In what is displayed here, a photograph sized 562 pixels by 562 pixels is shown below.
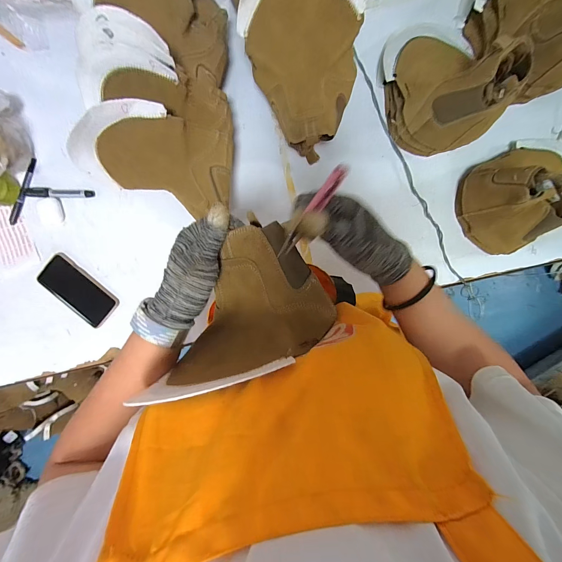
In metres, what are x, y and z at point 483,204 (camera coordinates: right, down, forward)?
(0.364, -0.137, 0.514)

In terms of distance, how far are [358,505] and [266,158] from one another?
58.1cm

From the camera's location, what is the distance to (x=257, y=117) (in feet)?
1.923

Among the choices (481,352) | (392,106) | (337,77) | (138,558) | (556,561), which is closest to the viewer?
(556,561)

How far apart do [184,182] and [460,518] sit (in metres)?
0.535

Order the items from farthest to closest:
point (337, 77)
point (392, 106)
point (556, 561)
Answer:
1. point (392, 106)
2. point (337, 77)
3. point (556, 561)

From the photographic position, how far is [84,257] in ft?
1.980

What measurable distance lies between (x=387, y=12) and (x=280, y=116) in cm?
33.2

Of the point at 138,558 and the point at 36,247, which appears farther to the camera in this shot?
the point at 36,247

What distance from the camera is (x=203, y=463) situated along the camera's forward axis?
0.184 m

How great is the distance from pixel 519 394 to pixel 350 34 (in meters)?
0.527

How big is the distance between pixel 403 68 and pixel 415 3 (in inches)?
6.81

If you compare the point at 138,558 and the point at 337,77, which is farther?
the point at 337,77

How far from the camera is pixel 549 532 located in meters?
0.134

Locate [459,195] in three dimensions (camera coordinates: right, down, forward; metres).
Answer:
(0.357, -0.170, 0.574)

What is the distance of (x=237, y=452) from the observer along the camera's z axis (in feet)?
0.603

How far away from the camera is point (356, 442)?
17.7cm

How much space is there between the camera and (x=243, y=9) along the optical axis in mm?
416

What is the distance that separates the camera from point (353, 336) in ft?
0.869

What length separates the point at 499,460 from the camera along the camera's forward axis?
0.164 meters

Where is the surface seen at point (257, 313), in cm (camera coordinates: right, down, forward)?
(-2.7, 3.7, 32.3)

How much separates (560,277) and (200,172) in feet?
5.637

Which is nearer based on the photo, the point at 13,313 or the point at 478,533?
the point at 478,533
